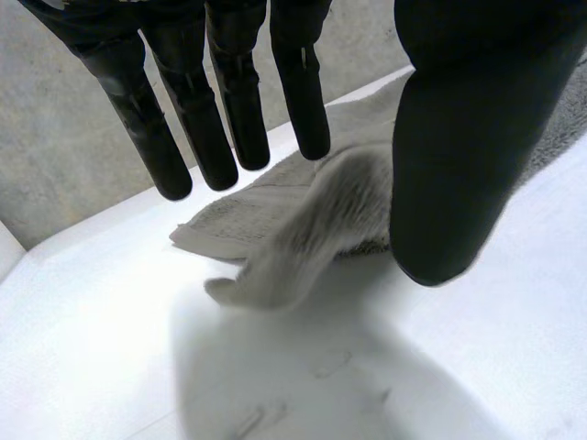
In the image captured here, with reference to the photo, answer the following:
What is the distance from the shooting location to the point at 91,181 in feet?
2.003

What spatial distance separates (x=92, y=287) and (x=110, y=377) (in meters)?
0.149

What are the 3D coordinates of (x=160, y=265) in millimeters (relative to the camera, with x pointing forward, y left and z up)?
(313, 117, -37)

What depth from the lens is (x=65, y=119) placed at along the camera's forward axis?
0.572 metres

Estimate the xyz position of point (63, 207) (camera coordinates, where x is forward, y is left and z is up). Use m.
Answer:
(0.608, 0.393, 0.026)

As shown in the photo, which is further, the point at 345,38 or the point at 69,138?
the point at 345,38

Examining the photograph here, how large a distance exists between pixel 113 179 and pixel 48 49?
0.212 meters

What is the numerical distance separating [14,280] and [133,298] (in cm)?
29.8

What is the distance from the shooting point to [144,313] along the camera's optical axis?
0.252 meters

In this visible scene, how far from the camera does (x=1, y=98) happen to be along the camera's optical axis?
53.6cm

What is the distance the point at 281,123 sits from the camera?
2.281 ft

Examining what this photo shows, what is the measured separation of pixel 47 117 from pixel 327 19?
0.512m

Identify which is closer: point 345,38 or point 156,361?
point 156,361

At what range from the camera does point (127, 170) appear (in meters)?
0.626

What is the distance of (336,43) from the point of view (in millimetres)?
689

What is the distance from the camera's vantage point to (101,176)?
0.614 metres

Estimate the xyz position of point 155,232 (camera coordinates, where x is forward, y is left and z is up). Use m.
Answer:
(0.401, 0.155, -0.010)

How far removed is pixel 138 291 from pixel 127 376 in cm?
9.6

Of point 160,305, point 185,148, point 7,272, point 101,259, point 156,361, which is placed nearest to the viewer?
point 156,361

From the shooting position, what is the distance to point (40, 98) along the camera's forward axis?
1.811 feet

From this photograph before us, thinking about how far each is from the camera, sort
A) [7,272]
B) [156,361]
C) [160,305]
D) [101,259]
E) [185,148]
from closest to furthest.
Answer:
[156,361] < [160,305] < [101,259] < [7,272] < [185,148]

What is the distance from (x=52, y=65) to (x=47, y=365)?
1.623 feet

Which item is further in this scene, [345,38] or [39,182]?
[345,38]
